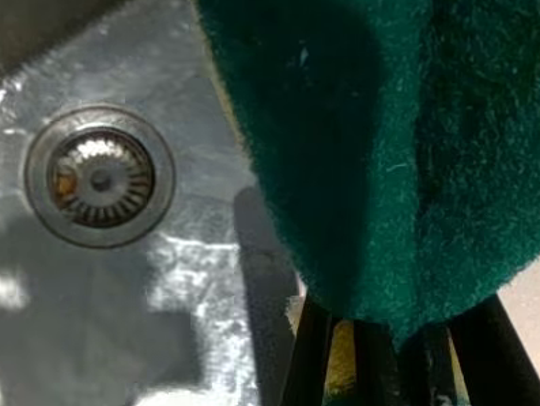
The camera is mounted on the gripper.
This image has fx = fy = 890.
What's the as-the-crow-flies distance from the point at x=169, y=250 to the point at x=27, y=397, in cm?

Roughly 15.9 cm.

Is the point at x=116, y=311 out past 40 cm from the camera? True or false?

true

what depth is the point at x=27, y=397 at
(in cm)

About 68.4 cm.

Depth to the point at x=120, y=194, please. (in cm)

About 74.0 cm from the camera.

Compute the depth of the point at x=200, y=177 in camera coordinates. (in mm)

Somewhere near 751 mm.

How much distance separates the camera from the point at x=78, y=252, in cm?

Close to 72.2 cm.

